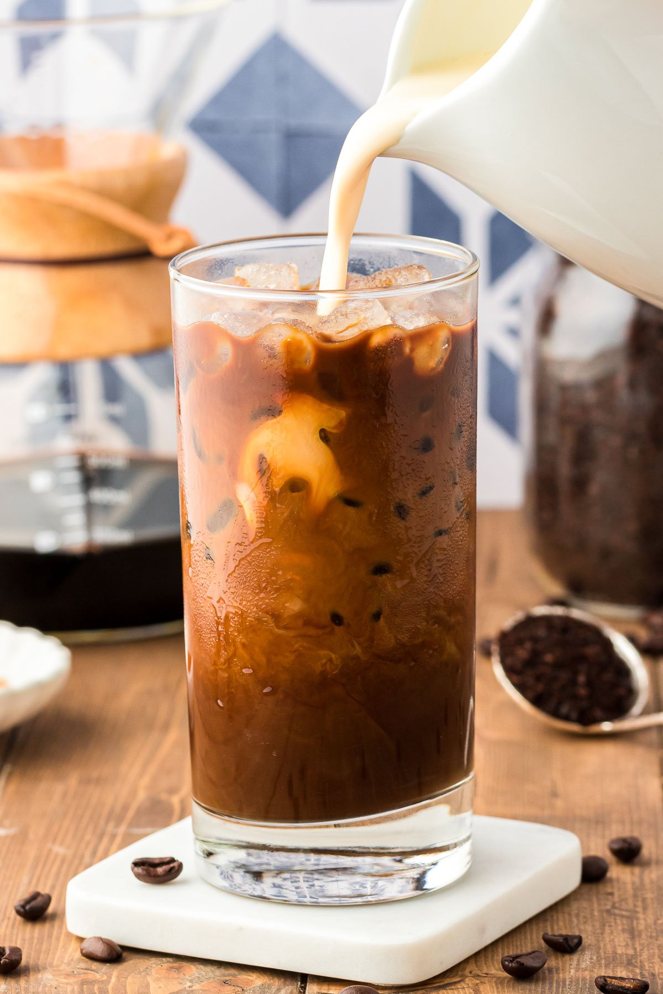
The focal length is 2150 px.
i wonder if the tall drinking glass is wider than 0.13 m no
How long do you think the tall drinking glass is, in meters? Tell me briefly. The longest measurement of the tall drinking glass is around 0.14 m.
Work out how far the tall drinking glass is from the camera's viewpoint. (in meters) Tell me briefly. Seen from the camera, the tall drinking glass lies at a depth of 0.46 m.
